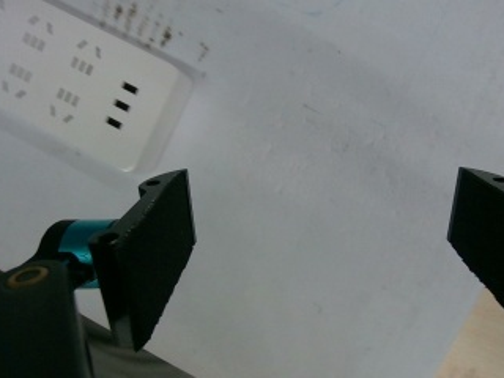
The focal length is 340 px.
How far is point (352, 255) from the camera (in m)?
0.26
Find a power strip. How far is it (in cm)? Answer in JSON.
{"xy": [100, 95], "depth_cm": 24.7}
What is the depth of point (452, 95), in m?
0.25
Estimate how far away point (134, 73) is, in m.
0.24
